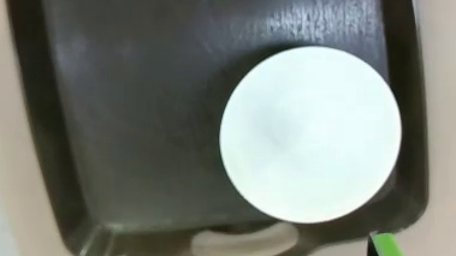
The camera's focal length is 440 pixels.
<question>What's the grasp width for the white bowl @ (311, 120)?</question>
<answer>10.9cm</answer>
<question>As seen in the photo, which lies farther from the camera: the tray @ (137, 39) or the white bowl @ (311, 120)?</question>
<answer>the tray</answer>
